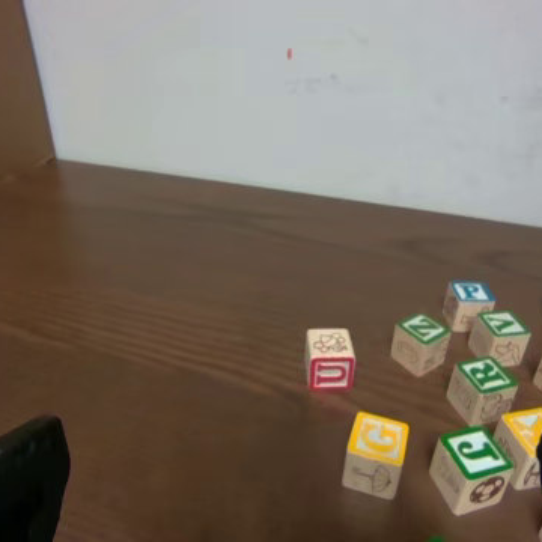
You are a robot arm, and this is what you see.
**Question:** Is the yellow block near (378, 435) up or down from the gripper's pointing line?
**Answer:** down

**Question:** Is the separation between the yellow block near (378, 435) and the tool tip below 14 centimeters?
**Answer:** no

